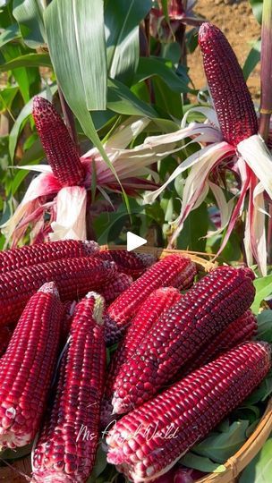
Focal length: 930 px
Q: Looking at the red corn cob @ [182, 334], how wide is it?
[a] 1.8 in [b] 0.5 in [c] 1.0 in
A: [a]
Q: How long is the red corn cob @ [182, 334], measured along its longest visible side?
[a] 2.4 in [b] 6.7 in [c] 4.0 in
A: [b]
Q: Quick one: depth of the red corn cob @ [182, 334]?
[a] 32.3 in [b] 53.2 in
A: [a]
